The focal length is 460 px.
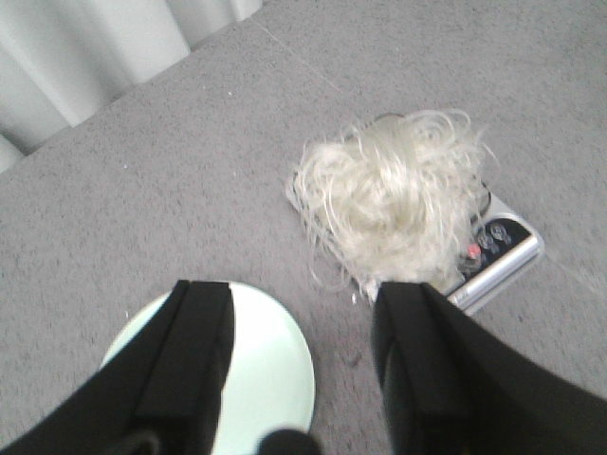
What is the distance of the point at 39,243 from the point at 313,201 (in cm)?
31.7

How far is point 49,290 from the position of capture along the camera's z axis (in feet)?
1.542

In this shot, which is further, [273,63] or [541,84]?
[273,63]

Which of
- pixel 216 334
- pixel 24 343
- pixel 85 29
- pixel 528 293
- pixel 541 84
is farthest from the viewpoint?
pixel 85 29

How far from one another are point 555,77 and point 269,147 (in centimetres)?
31.7

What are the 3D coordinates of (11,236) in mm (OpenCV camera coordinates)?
(-320, 33, 513)

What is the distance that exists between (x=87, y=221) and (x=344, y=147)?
0.991 ft

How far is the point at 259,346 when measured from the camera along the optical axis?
1.322ft

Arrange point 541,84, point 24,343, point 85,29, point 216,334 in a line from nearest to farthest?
point 216,334
point 24,343
point 541,84
point 85,29

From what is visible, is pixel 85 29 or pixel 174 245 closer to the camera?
pixel 174 245

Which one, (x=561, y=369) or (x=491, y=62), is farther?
(x=491, y=62)

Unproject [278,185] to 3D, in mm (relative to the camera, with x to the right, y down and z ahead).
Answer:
(-27, -22, 491)

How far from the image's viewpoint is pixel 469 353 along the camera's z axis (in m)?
0.082

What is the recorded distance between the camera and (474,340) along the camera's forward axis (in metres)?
0.085

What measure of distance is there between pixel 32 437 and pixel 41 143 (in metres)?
0.611

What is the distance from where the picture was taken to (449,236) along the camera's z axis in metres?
0.360

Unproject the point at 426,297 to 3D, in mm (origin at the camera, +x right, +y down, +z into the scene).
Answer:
(27, 20, 105)

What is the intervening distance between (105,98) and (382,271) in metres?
0.440

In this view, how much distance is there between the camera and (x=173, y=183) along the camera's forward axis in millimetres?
515

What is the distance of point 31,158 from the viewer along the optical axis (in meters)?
0.568

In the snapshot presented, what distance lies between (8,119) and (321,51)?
390 mm

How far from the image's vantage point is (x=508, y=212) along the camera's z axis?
1.347 feet

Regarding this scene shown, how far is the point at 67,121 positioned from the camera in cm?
59.3
